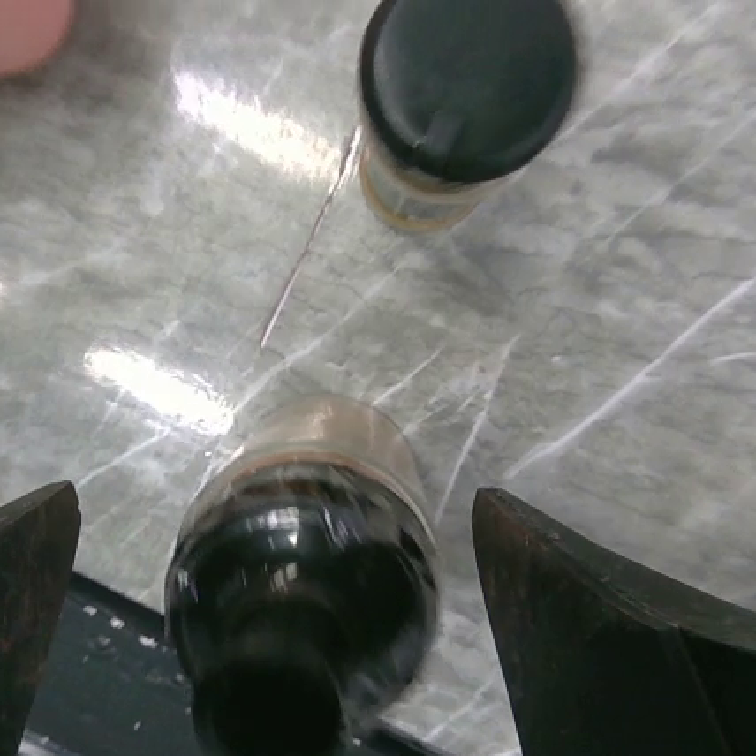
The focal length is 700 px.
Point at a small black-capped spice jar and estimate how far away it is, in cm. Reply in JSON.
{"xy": [468, 78], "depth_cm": 12.4}
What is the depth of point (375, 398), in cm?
24.1
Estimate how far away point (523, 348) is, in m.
0.23
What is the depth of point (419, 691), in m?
0.26
